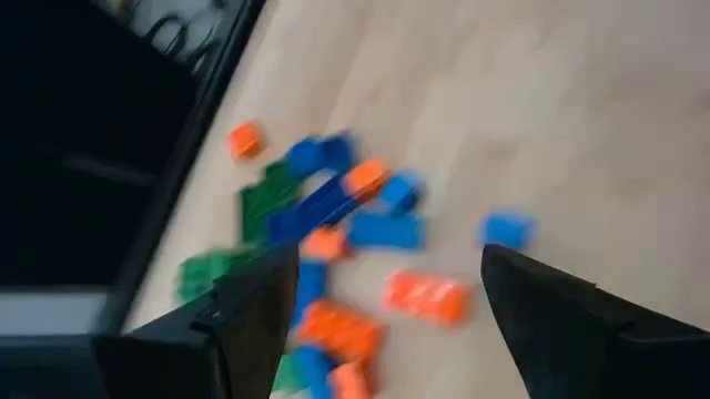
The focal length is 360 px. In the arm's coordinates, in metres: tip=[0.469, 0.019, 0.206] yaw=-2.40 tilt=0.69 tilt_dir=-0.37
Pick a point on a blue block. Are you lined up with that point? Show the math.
Blue block: at (383, 231)
Where the gripper would land if it went straight down: (455, 284)
Error right in the picture: about -0.058 m
Error up in the picture: about 0.046 m
Picture right, in the arm's axes = (cos(yaw), sin(yaw)) = (cos(-2.40), sin(-2.40)) = (-0.737, -0.675)
Picture up, in the arm's axes = (-sin(yaw), cos(yaw)) = (0.675, -0.737)
Move = error right * picture right + error up * picture up = -0.058 * (-0.737, -0.675) + 0.046 * (0.675, -0.737) = (0.074, 0.005) m
New position = tip + move = (0.469, 0.019) + (0.074, 0.005) = (0.543, 0.024) m
Length of the move = sqrt(0.074^2 + 0.005^2) = 0.074 m
Lined up (within 0.02 m)? 0.074 >= 0.02, so no
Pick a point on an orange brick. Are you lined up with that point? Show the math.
Orange brick: at (245, 137)
Where the gripper would land if it went straight down: (455, 284)
Error right in the picture: about -0.215 m
Error up in the picture: about 0.162 m
Picture right, in the arm's axes = (cos(yaw), sin(yaw)) = (cos(-2.40), sin(-2.40)) = (-0.737, -0.675)
Picture up, in the arm's axes = (-sin(yaw), cos(yaw)) = (0.675, -0.737)
Move = error right * picture right + error up * picture up = -0.215 * (-0.737, -0.675) + 0.162 * (0.675, -0.737) = (0.268, 0.026) m
New position = tip + move = (0.469, 0.019) + (0.268, 0.026) = (0.737, 0.045) m
Length of the move = sqrt(0.268^2 + 0.026^2) = 0.269 m
Lined up (within 0.02 m)? 0.269 >= 0.02, so no
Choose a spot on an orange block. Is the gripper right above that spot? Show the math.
Orange block: at (336, 328)
Where the gripper would land if it went straight down: (455, 284)
Error right in the picture: about -0.098 m
Error up in the picture: about -0.035 m
Picture right, in the arm's axes = (cos(yaw), sin(yaw)) = (cos(-2.40), sin(-2.40)) = (-0.737, -0.675)
Picture up, in the arm's axes = (-sin(yaw), cos(yaw)) = (0.675, -0.737)
Move = error right * picture right + error up * picture up = -0.098 * (-0.737, -0.675) + (-0.035) * (0.675, -0.737) = (0.049, 0.092) m
New position = tip + move = (0.469, 0.019) + (0.049, 0.092) = (0.518, 0.111) m
Length of the move = sqrt(0.049^2 + 0.092^2) = 0.104 m
Lined up (within 0.02 m)? 0.104 >= 0.02, so no
